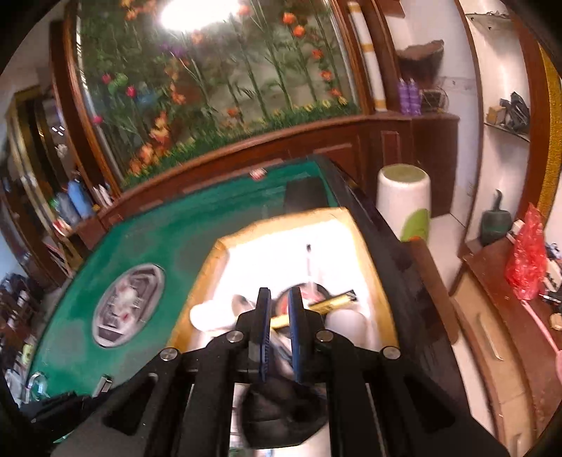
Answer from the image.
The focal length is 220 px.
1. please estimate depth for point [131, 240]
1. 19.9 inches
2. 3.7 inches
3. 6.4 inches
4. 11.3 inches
1
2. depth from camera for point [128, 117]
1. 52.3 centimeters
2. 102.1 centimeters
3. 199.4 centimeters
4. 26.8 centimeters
2
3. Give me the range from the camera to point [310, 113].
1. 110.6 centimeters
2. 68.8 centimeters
1
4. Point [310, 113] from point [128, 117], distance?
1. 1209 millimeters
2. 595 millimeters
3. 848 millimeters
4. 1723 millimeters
1
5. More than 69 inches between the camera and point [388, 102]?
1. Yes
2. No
2
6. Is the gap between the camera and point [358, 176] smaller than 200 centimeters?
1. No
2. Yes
2
